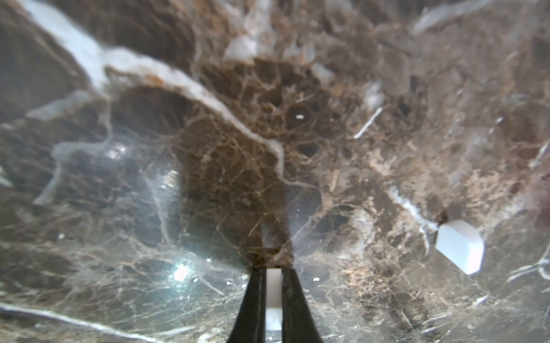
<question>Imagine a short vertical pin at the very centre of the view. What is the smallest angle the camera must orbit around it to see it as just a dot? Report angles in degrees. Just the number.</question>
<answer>30</answer>
